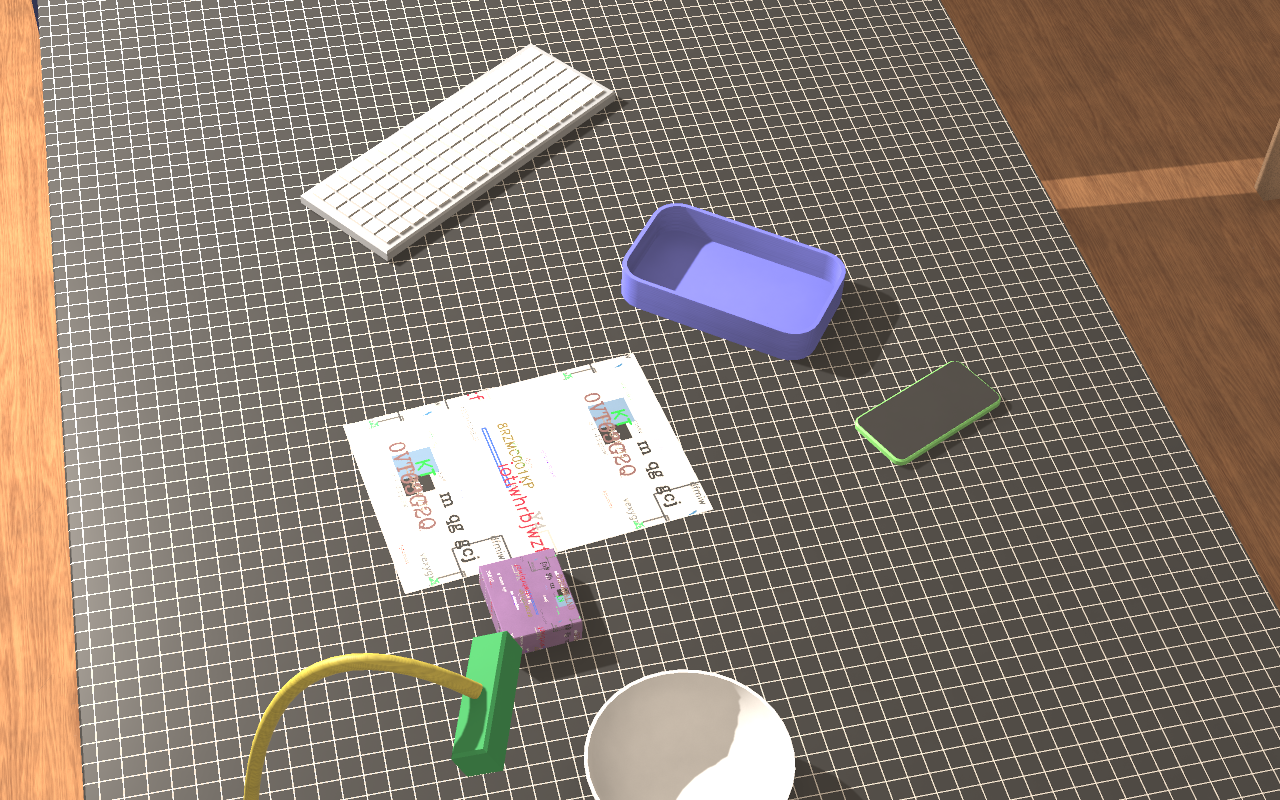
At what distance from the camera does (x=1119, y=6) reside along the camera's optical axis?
3370 mm

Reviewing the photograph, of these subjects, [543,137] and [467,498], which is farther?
[543,137]

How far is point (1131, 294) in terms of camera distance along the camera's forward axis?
2894 mm

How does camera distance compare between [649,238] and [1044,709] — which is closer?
[1044,709]

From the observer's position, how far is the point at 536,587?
1713mm

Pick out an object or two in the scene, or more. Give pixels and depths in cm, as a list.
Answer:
- box [531,600]: 170.3 cm
- phone [927,412]: 189.6 cm

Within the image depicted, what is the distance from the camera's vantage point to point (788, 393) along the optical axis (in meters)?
1.916

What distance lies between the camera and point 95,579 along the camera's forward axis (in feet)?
5.679

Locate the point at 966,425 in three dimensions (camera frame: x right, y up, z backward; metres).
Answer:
(0.317, -0.025, -1.894)

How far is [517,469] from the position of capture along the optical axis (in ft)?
6.025

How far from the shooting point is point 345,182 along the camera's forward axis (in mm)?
2068

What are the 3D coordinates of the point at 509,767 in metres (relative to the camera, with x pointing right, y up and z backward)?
(-0.108, -0.305, -1.621)

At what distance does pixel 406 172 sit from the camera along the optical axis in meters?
2.083

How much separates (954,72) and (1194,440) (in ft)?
2.429

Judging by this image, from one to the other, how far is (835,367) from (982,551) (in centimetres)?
25.6

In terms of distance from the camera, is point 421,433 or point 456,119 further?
point 456,119

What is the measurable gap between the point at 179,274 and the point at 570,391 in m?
0.428

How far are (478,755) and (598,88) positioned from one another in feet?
3.807
